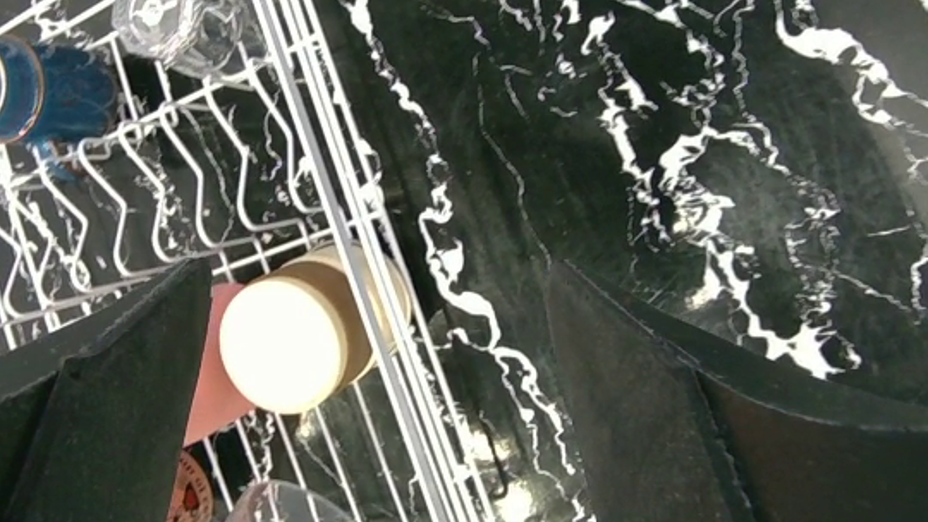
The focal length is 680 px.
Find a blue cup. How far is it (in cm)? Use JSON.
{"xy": [9, 91], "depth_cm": 37.1}
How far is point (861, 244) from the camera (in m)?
0.319
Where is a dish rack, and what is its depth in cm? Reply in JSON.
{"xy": [246, 169], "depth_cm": 43.8}
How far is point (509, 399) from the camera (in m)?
0.389
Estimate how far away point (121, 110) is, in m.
0.456
